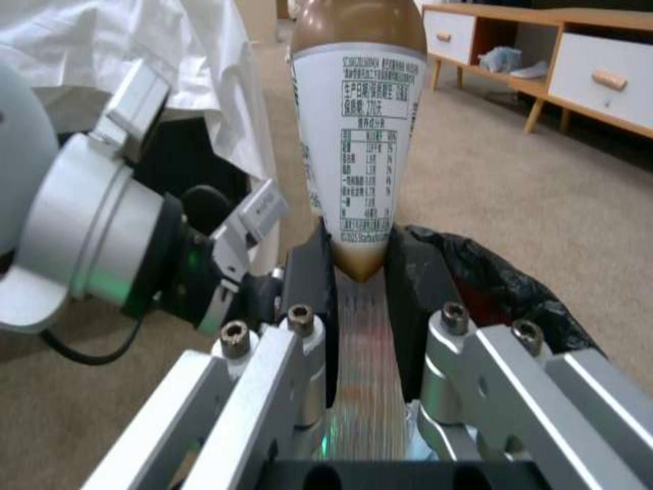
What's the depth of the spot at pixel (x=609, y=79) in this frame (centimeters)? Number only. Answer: 121
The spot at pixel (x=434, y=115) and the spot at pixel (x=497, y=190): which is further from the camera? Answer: spot at pixel (x=434, y=115)
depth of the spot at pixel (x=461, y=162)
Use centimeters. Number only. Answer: 135
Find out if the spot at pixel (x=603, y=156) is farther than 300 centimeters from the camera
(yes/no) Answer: No.
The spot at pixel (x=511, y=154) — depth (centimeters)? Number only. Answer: 140
